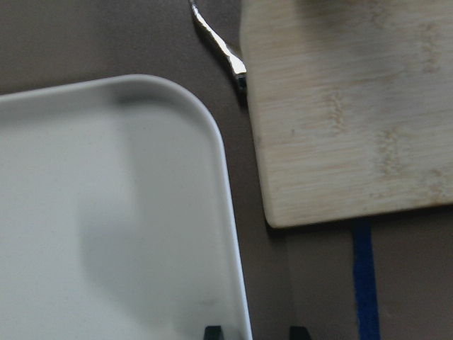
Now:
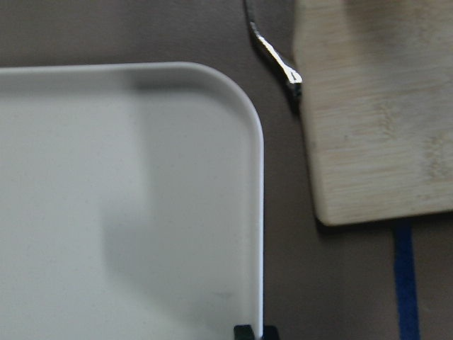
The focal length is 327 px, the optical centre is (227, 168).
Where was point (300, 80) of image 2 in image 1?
[244, 70]
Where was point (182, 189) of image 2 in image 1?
[124, 187]
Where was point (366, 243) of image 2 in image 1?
[321, 245]
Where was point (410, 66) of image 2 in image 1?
[361, 54]
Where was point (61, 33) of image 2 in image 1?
out of view
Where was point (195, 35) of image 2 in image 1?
[136, 22]
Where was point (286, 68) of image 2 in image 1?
[231, 57]
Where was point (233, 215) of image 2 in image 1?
[179, 215]
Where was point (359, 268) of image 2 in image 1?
[314, 271]
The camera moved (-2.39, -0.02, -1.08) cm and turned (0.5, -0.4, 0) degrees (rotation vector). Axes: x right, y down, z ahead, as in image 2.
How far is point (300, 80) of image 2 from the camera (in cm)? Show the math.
In image 1: (244, 70)
Lens distortion: small
Without the rotation = (244, 70) rotated by (-0.5, 0.4, 0) degrees = (246, 73)
Disparity in x = 246 - 300 = -54 px
Pixels from centre = 246 - 227 = 19 px
Depth = (focal length × move right - pixels from centre × move ahead) / disparity = (327 × (-2.39) - 19 × (-1.08)) / (-54) = (-781.53 - (-20.52)) / (-54) = -761.01 / (-54) = 14.1 cm
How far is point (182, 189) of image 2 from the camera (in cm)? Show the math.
In image 1: (124, 187)
Lens distortion: small
Without the rotation = (124, 187) rotated by (-0.5, 0.4, 0) degrees = (126, 190)
Disparity in x = 126 - 182 = -56 px
Pixels from centre = 126 - 227 = -101 px
Depth = (focal length × move right - pixels from centre × move ahead) / disparity = (327 × (-2.39) - (-101) × (-1.08)) / (-56) = (-781.53 - 109.08) / (-56) = -890.61 / (-56) = 15.9 cm
